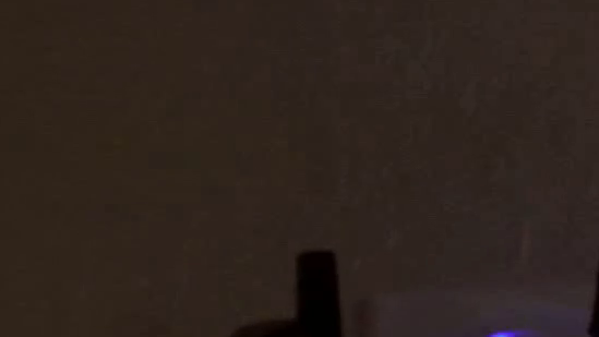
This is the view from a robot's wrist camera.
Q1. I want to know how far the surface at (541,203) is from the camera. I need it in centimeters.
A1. 21.5 centimeters.

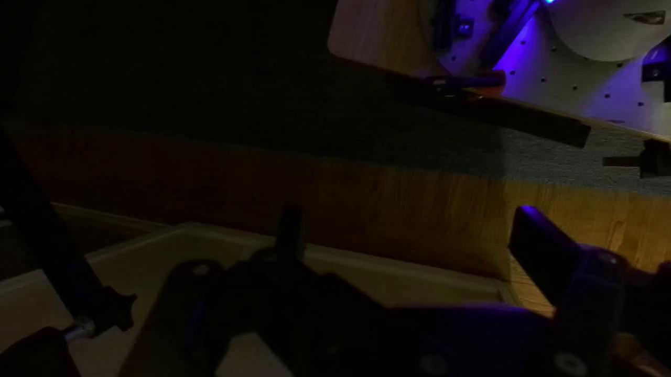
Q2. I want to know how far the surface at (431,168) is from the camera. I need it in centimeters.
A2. 153.1 centimeters.

